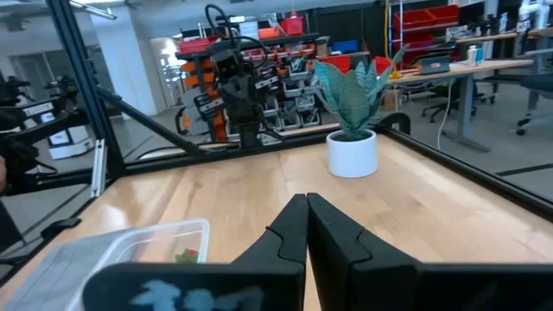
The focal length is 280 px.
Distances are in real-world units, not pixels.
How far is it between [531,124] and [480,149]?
870 millimetres

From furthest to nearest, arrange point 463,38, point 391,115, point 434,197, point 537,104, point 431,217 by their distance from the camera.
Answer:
point 463,38 > point 537,104 > point 391,115 > point 434,197 > point 431,217

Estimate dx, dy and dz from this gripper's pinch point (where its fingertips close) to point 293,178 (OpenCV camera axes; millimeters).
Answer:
(20, 25, 448)

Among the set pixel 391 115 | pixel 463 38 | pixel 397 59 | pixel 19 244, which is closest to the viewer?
pixel 397 59

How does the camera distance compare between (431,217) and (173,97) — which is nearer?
(431,217)

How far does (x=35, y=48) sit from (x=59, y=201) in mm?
2877

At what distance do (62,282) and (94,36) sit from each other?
5.363m

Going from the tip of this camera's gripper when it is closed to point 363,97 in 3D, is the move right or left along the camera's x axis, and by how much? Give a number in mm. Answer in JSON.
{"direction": "right", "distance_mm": 133}

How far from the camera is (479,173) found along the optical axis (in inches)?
17.57

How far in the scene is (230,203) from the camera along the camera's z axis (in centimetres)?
49.6

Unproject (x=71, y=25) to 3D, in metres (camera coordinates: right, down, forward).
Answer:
(-0.446, -0.282, 0.596)

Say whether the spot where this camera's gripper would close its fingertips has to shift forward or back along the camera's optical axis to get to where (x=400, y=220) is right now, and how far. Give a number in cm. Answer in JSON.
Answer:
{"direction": "forward", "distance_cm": 27.4}

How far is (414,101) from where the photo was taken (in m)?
3.890

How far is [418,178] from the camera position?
1.589ft

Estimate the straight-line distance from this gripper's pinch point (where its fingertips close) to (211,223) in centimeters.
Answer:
36.4

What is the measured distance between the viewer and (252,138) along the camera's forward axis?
735 mm

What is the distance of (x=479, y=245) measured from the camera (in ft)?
1.045

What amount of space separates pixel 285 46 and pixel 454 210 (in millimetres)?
2004

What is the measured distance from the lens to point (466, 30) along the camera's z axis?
345.1 cm

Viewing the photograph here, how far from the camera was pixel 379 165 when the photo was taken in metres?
0.556

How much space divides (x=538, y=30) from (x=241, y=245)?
3.869m

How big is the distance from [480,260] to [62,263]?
51.4 centimetres

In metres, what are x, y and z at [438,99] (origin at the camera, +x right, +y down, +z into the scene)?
(2.180, -0.769, 3.772)

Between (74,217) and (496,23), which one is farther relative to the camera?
(496,23)

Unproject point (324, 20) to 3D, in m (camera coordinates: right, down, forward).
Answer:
(0.592, -1.738, 3.552)

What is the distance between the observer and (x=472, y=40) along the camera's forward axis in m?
3.270
